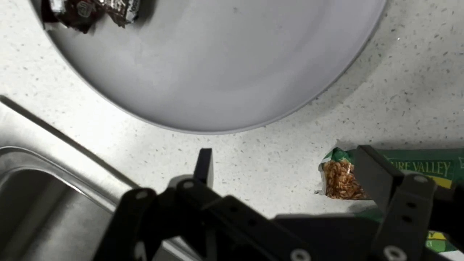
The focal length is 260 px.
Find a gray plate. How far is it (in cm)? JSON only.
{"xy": [218, 64], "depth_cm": 21.4}
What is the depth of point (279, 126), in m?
0.231
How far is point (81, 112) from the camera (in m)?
0.242
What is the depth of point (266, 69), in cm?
21.2
